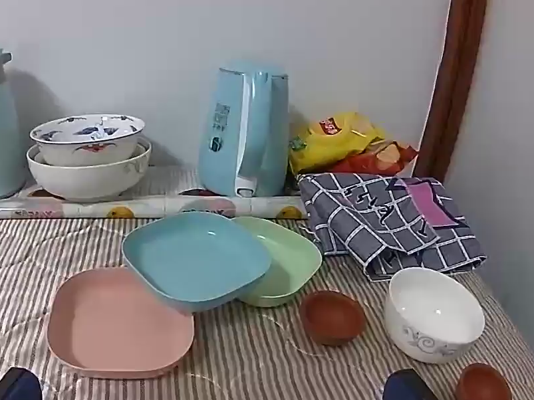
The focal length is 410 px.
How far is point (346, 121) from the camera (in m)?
0.672
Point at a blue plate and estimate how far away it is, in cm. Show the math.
Pixel: (195, 259)
Opposite edges: (142, 280), (255, 238)
Size in pixels = √((255 - 142)² + (280 - 238)²) = 121 px
Real size ≈ 13.3 cm
Distance = focal length · real size / size in pixels = 410 · 13.3 / 121 = 45.1 cm
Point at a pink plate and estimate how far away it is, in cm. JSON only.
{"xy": [107, 328], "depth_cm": 40.7}
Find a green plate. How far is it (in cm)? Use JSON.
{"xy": [295, 256], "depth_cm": 52.3}
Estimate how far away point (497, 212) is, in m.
0.628
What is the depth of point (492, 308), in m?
0.486
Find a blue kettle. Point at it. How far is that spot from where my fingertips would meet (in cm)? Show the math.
Where the fingertips would meet: at (212, 361), depth ≈ 13.1 cm
Blue kettle: at (247, 118), depth ≈ 55.9 cm
Forward = object depth - fingertip depth = 55.9 - 13.1 = 42.8 cm
Right of the fingertips ≈ 4.9 cm
Down from the fingertips ≈ -23.0 cm
Total distance = √(forward² + right² + down²) = √(42.8² + 4.9² + (-23.0)²) = 48.8 cm
